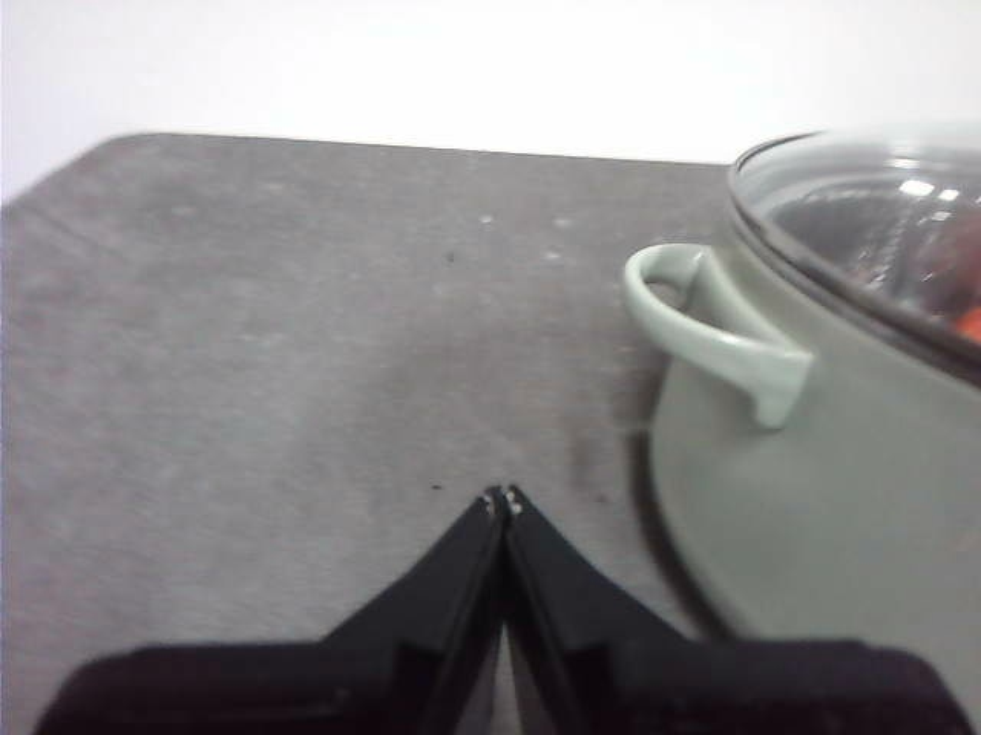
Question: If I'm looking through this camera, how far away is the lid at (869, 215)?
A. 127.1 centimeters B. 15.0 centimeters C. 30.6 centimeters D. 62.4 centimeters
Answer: C.

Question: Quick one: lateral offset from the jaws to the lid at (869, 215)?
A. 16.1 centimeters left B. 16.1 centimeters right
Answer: B.

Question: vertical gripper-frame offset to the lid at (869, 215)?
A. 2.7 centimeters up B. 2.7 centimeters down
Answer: A.

